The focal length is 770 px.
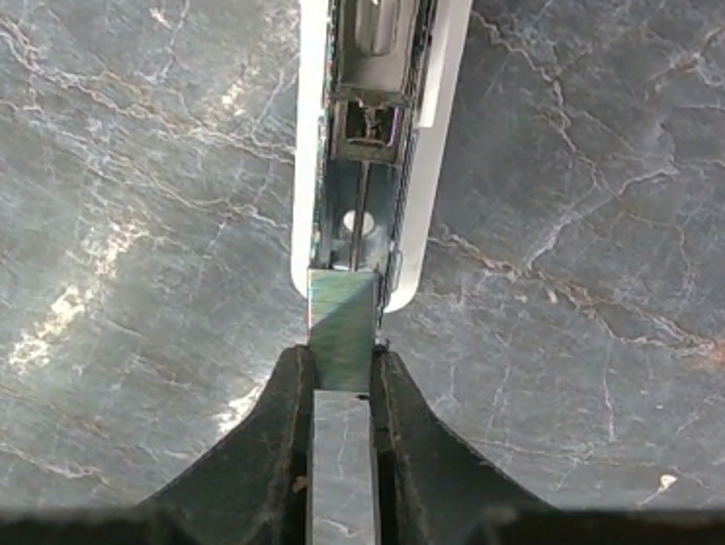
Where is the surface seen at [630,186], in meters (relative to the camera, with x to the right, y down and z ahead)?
(0.058, -0.018, 0.165)

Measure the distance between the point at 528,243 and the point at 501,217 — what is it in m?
0.01

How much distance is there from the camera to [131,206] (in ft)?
0.59

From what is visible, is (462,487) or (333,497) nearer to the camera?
(462,487)

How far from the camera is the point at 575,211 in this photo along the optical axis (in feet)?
0.56

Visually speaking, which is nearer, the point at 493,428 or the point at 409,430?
the point at 409,430

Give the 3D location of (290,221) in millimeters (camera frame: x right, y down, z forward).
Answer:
(-17, -12, 179)

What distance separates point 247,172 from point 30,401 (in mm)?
117

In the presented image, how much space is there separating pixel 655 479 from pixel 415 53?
0.551 feet

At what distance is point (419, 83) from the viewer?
124 mm

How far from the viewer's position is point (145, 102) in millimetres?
162

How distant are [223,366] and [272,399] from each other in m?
0.10

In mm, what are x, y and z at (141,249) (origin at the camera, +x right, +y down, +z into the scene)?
(-55, -6, 189)

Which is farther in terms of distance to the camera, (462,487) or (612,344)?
(612,344)

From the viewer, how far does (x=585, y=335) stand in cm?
19.5

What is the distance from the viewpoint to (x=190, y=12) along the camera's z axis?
148mm

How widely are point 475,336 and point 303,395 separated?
0.09 metres

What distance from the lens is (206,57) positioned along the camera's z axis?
0.505 ft

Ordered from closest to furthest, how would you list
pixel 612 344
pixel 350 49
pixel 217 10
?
pixel 350 49, pixel 217 10, pixel 612 344

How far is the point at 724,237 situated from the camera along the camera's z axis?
171 mm

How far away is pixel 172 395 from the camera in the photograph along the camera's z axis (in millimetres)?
226

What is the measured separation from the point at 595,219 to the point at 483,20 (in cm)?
5.4

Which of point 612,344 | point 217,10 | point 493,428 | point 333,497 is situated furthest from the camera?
point 333,497
